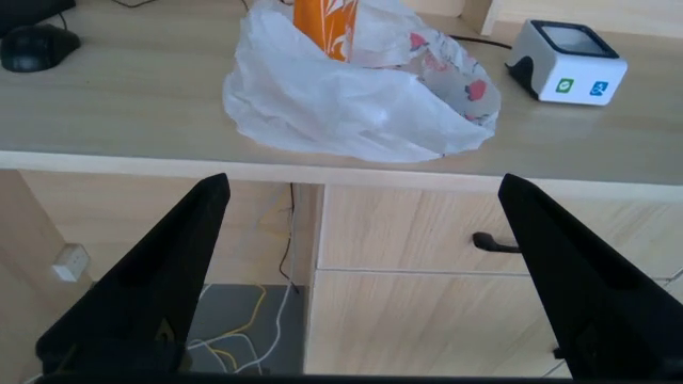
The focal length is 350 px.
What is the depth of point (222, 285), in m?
1.226
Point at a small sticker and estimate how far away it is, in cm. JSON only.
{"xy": [566, 84], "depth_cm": 42.8}
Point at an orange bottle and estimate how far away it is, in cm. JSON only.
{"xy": [323, 16], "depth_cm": 31.6}
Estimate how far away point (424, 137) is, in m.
0.270
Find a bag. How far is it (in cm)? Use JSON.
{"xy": [399, 106], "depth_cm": 23.7}
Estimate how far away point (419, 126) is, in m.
0.257
